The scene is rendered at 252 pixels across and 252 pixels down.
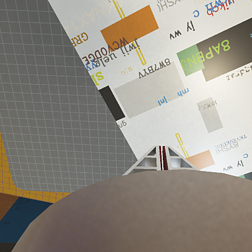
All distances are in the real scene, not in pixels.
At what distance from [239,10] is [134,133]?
0.164 metres

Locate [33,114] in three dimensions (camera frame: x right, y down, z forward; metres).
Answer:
(-0.106, -0.014, 0.278)

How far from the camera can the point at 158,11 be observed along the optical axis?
0.218 meters

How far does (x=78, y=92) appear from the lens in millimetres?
261

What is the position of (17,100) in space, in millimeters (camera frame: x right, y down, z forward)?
(-122, -29, 273)

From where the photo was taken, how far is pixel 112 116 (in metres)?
0.267

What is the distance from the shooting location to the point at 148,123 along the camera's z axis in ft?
0.871

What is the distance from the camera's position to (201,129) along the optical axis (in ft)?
0.856

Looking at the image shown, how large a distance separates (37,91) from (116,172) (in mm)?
134

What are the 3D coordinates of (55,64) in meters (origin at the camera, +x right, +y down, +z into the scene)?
(-0.073, -0.065, 0.251)

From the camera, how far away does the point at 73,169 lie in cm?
30.4

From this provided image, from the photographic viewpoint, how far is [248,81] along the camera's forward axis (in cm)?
23.3

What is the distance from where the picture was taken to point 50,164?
305 mm

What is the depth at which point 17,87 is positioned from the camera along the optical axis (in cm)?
26.6
